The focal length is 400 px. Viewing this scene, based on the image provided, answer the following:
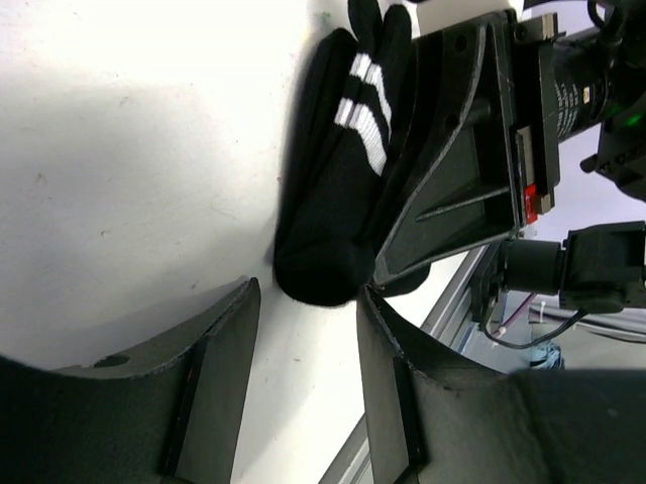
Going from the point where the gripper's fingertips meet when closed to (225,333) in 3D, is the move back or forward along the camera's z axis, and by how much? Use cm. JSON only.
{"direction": "back", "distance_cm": 4.8}

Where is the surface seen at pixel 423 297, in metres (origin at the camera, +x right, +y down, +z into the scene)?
(0.079, 0.041, 0.304)

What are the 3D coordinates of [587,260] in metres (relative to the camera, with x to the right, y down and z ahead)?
(0.268, 0.016, 0.393)

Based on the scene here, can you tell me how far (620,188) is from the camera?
0.802ft

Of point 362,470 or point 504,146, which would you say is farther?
point 362,470

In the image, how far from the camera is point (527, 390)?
33 millimetres

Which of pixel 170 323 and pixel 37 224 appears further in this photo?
pixel 170 323

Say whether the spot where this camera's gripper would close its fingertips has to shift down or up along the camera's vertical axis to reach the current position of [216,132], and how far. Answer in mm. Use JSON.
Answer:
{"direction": "up", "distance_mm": 56}

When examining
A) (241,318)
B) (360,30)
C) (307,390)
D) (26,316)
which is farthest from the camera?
(307,390)

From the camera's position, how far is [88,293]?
0.342ft

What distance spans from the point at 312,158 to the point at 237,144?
0.036 m

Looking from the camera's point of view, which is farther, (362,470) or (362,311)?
(362,470)

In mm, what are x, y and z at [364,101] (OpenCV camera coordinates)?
(18, -58, 159)

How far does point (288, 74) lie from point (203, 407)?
0.421ft

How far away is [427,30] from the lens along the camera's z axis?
21.9cm

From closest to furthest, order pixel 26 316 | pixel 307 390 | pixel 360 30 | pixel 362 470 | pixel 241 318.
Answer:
pixel 26 316
pixel 241 318
pixel 360 30
pixel 307 390
pixel 362 470

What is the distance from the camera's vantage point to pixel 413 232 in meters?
0.185

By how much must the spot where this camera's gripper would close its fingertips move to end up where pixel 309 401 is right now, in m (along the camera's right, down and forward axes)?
(0.000, 0.059, 0.043)

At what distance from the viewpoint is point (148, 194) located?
115 millimetres

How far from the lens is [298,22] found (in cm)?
16.1

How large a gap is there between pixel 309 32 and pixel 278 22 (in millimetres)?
20

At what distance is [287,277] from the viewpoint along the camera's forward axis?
0.527ft

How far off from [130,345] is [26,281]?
0.034 m

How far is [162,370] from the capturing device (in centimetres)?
6.7

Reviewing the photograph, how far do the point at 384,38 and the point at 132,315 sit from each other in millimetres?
144

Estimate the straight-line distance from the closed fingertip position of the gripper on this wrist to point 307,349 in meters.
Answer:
0.049
